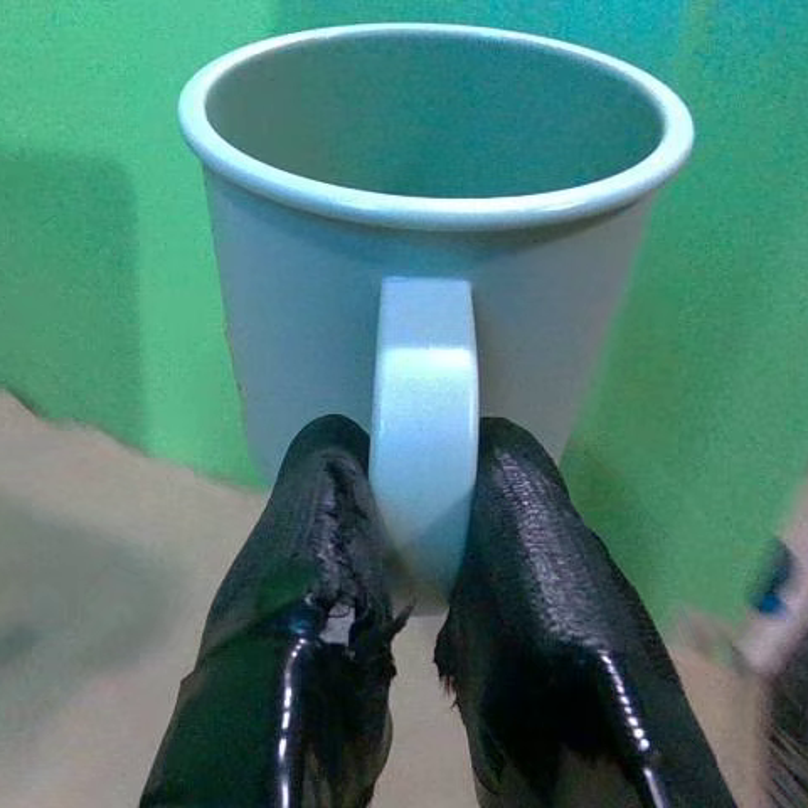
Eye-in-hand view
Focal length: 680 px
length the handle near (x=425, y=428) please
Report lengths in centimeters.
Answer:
roughly 3.7 cm
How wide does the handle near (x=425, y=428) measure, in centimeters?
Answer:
roughly 1.2 cm
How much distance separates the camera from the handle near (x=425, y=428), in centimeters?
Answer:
roughly 7.5 cm
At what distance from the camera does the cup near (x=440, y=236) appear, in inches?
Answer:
roughly 3.3 in
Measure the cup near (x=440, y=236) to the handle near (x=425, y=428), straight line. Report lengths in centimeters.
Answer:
roughly 2.5 cm
